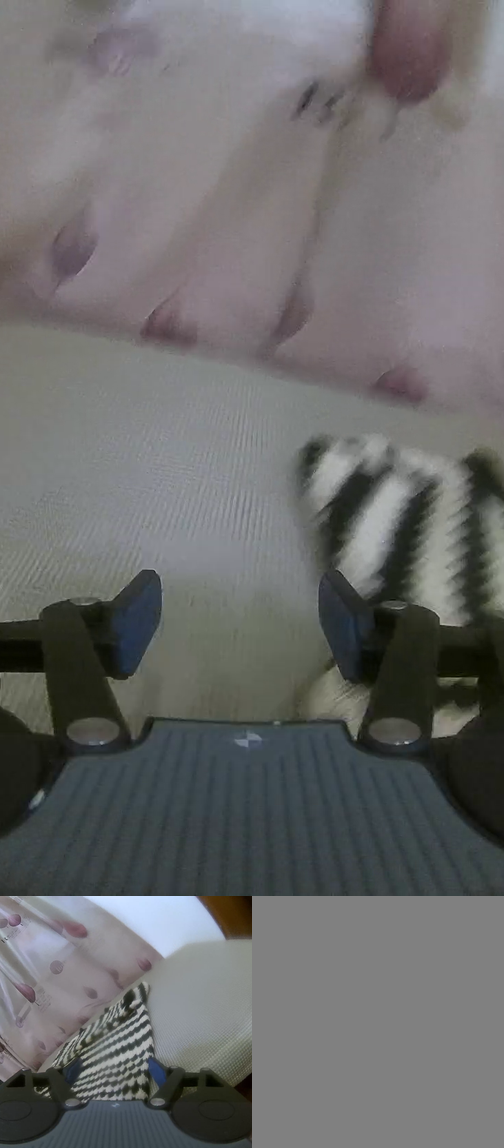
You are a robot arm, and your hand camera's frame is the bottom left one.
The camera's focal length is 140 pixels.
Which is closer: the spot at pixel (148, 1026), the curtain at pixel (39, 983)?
the spot at pixel (148, 1026)

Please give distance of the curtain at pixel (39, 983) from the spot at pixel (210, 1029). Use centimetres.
~80.6 centimetres

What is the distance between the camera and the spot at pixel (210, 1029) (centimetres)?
~16.3 centimetres

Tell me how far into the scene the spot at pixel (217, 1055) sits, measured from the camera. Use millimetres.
~130 millimetres

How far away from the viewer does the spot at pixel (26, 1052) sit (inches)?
~34.7 inches

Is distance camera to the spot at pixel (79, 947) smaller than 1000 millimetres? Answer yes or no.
yes

